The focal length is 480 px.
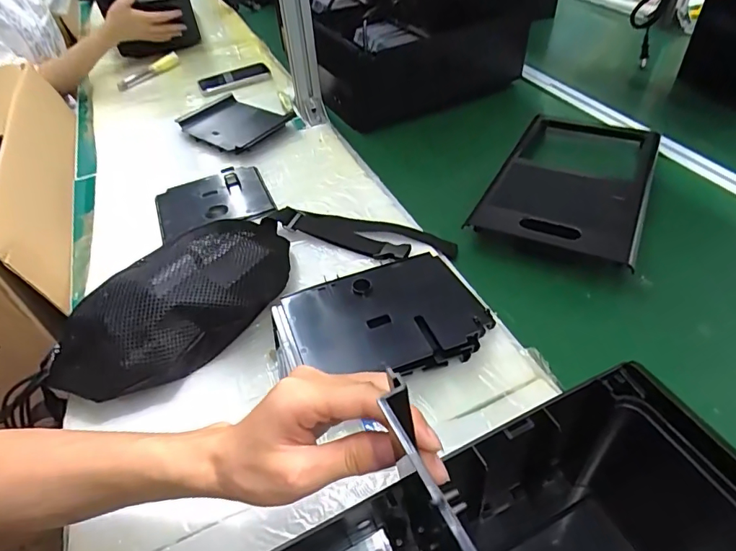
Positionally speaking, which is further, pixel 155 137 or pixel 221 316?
pixel 155 137

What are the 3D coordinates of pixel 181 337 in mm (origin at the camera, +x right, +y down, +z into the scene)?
(-176, 59, 448)

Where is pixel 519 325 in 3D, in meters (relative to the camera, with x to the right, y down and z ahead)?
(0.169, 0.056, 0.529)

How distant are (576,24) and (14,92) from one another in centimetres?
138.8

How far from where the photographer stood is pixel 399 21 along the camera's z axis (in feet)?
3.037

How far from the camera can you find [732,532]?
335mm

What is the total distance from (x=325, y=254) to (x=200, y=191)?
0.822ft

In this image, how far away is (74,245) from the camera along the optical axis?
679 millimetres

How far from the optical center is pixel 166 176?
1.015 metres

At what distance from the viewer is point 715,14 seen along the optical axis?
2.810 feet

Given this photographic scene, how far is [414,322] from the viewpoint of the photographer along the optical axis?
1.477ft

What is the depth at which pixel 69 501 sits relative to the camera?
296 mm

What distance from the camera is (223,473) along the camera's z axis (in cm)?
26.3

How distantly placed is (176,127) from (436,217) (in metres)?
0.558

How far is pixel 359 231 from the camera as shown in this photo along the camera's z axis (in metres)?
0.610

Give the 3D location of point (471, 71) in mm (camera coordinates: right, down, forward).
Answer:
(186, -367, 856)

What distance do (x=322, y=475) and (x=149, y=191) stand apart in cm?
103.4

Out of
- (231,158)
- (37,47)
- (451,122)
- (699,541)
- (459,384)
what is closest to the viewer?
(699,541)

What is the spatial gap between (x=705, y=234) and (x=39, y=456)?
69.3 centimetres

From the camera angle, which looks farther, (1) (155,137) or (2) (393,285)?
(1) (155,137)

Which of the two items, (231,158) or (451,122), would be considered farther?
(451,122)

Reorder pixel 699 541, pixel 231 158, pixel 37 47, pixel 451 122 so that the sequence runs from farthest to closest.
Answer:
1. pixel 37 47
2. pixel 451 122
3. pixel 231 158
4. pixel 699 541

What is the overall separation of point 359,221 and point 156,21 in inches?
32.71
